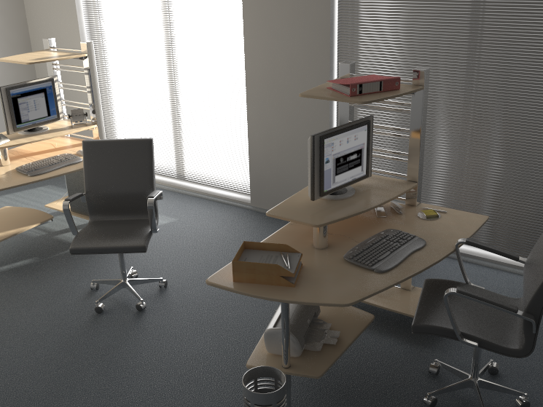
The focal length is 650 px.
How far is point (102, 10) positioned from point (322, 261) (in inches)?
158

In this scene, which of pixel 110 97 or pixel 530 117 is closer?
pixel 530 117

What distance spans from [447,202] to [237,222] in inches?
69.9

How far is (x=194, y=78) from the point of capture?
581cm

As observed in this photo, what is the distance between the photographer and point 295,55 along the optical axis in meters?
5.08

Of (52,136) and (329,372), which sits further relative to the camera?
(52,136)

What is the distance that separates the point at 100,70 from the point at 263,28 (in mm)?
2126

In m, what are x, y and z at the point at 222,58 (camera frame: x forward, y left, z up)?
(5.56, 0.42, 1.25)

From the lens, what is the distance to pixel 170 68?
606 centimetres

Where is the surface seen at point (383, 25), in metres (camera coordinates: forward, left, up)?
(4.68, -0.80, 1.28)

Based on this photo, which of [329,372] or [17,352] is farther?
[17,352]

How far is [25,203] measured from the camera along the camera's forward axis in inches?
242

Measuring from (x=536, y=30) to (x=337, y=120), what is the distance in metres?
1.59

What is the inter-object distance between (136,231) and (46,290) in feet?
3.12

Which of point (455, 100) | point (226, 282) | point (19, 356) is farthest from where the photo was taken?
point (455, 100)

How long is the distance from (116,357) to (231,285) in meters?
1.13

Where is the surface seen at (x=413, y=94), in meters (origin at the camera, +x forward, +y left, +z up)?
(3.74, -0.81, 0.63)

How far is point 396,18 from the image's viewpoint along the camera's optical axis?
4.61 m

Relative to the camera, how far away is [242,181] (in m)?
5.94

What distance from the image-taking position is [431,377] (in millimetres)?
3614

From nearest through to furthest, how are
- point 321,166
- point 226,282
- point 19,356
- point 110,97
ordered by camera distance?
point 226,282
point 321,166
point 19,356
point 110,97

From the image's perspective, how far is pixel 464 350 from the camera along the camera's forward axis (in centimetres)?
384

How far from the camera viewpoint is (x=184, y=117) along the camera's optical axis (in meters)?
6.04
